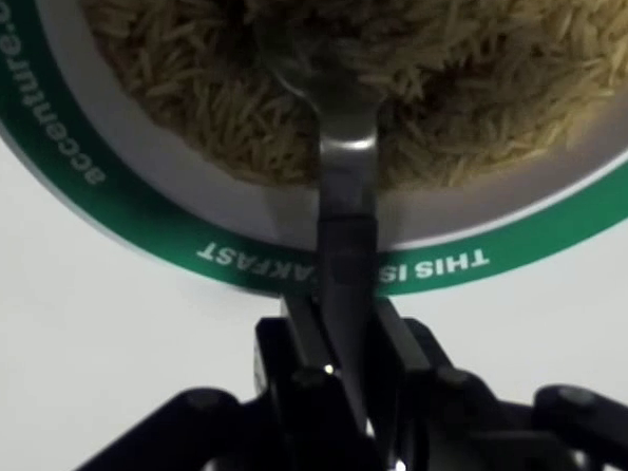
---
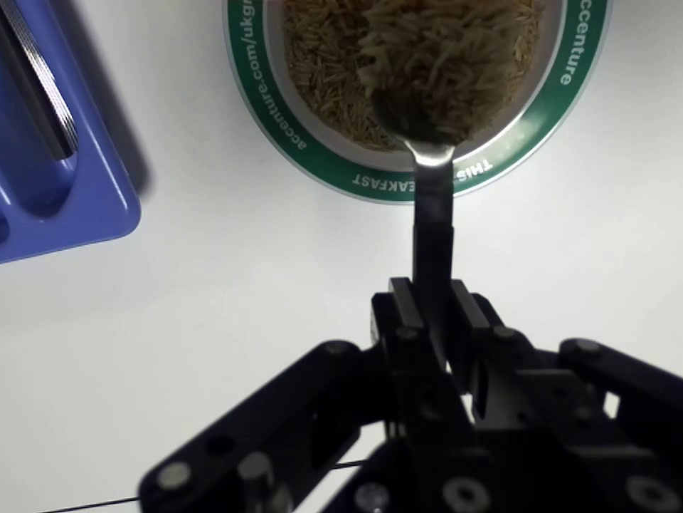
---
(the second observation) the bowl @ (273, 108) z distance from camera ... 23.3 cm
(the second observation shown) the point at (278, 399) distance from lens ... 10.2 cm
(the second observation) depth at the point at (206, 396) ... 38.8 cm
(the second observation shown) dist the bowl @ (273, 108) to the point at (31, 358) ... 30.4 cm
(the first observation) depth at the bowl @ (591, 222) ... 17.6 cm
